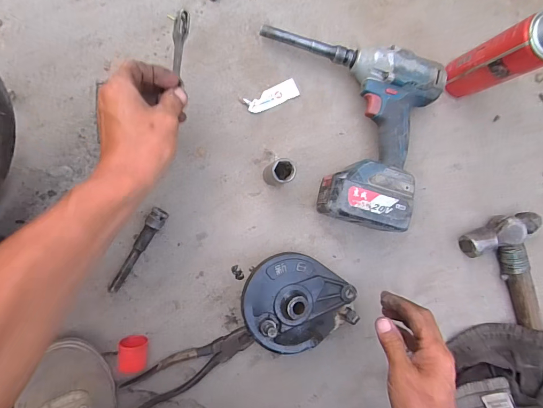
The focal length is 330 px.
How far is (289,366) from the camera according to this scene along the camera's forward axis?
1.561 ft

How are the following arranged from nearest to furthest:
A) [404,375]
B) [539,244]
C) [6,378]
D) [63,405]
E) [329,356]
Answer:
[6,378] → [404,375] → [63,405] → [329,356] → [539,244]

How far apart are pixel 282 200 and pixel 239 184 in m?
0.07

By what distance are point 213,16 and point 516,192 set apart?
21.13 inches

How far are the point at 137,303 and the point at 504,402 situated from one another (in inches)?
20.77

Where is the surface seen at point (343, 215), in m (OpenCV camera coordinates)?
(0.090, 0.015, 0.414)

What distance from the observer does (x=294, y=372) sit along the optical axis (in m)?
0.48

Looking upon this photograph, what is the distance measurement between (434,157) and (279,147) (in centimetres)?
24.2

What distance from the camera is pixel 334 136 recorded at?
0.48 meters

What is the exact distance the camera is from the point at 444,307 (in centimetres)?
51.9

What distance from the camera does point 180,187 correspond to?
0.44 meters

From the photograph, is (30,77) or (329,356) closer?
(30,77)

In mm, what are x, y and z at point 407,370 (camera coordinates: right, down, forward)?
(141, 173, 344)

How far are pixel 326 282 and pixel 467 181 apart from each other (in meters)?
0.28

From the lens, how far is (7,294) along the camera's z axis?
0.21m

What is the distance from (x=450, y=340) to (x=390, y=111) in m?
0.37

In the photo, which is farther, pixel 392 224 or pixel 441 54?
pixel 441 54

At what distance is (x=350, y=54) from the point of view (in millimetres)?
446

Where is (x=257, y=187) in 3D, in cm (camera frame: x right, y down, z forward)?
(-1.9, -2.3, 46.2)

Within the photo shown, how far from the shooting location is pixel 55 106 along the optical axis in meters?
0.42

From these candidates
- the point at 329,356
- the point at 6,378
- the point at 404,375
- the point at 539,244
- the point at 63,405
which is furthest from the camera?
the point at 539,244

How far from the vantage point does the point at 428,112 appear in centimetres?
49.6

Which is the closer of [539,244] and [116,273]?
[116,273]
